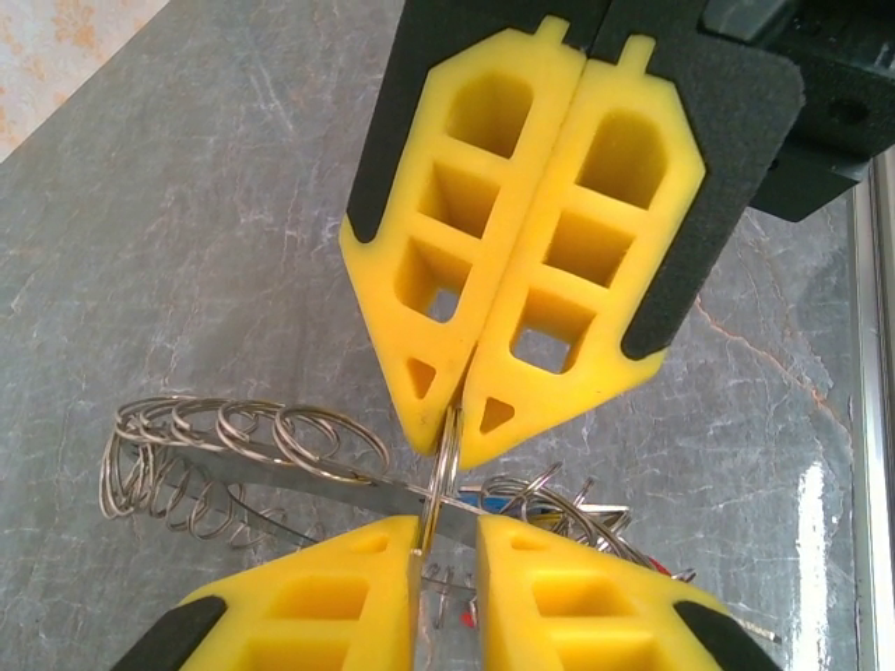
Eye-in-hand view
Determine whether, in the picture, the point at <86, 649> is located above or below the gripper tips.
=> In the picture, the point at <86, 649> is below the gripper tips.
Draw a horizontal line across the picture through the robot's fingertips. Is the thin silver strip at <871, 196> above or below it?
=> In the picture, the thin silver strip at <871, 196> is above the robot's fingertips.
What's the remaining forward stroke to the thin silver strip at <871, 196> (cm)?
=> Around 27.3 cm forward.
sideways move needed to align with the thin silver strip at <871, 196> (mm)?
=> 259 mm to the right, more or less.
